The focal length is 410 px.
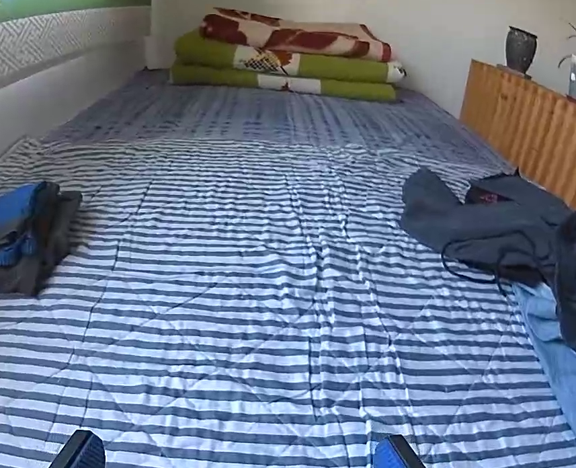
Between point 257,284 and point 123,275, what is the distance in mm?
176

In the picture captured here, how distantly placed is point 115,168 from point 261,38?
96.0cm

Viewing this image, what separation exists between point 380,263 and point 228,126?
0.69m

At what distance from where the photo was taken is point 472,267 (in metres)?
0.61

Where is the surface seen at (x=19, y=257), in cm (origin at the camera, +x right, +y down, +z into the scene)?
(-35.1, 1.6, 46.6)

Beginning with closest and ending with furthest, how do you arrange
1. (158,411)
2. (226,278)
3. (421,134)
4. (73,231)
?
(158,411)
(226,278)
(73,231)
(421,134)

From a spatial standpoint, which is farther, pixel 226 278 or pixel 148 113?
pixel 148 113

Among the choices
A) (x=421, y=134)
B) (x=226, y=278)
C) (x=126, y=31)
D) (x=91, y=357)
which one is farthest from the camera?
(x=126, y=31)

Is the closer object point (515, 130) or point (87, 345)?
point (87, 345)

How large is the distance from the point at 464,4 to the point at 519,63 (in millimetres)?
700

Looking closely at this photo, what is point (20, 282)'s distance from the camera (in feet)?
1.48

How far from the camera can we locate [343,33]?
1.57 metres

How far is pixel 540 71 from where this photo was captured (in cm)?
190.4

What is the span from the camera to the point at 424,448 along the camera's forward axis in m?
0.34

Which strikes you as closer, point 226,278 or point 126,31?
point 226,278

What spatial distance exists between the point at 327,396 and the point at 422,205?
44.1cm

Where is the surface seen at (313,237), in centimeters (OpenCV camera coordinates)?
(3.8, 0.4, 62.8)

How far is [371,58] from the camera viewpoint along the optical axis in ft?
5.03

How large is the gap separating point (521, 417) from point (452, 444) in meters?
0.10

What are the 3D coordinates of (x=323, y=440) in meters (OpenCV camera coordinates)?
(0.036, 0.183, 0.338)

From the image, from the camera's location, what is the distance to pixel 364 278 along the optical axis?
55.0 centimetres

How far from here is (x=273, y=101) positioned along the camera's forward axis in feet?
4.61

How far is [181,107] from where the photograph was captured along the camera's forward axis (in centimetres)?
126.3
